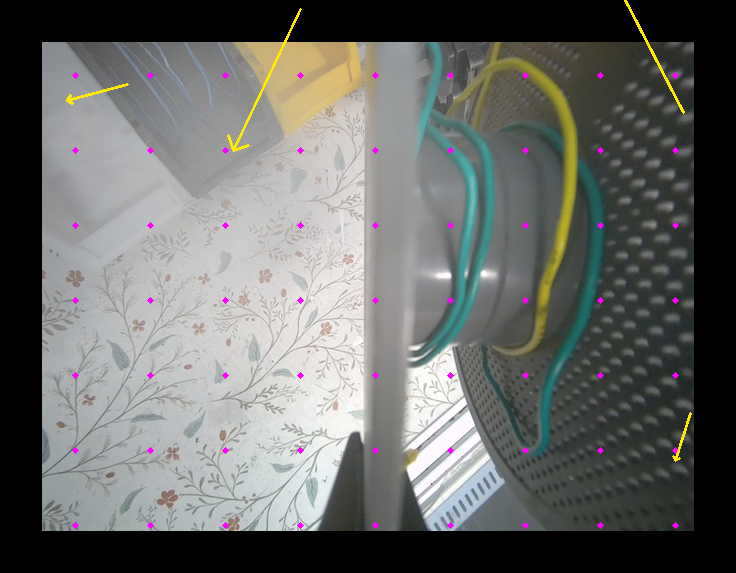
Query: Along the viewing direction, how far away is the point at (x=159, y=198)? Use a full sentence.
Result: Measured from the camera, the point at (x=159, y=198) is 29.5 centimetres away.
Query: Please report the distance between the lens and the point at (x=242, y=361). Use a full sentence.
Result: The photo places the point at (x=242, y=361) at a depth of 34.4 centimetres.
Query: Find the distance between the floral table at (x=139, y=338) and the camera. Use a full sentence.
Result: The camera sees the floral table at (x=139, y=338) at a depth of 32.4 centimetres.
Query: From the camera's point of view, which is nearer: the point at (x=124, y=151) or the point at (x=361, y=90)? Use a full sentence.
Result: Weighing the point at (x=124, y=151) against the point at (x=361, y=90) for camera distance, the nearer is the point at (x=124, y=151).
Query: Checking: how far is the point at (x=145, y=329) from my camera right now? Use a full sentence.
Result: The estimated depth of the point at (x=145, y=329) from the camera is 32.5 centimetres.
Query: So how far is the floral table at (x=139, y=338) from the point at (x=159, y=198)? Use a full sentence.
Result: Going straight from the floral table at (x=139, y=338) to the point at (x=159, y=198) covers 14.9 centimetres.
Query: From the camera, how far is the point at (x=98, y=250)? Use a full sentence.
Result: From where the picture was taken, the point at (x=98, y=250) is about 28.7 centimetres away.
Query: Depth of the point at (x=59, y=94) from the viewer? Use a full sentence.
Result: The point at (x=59, y=94) appears at a camera distance of 30.3 centimetres.
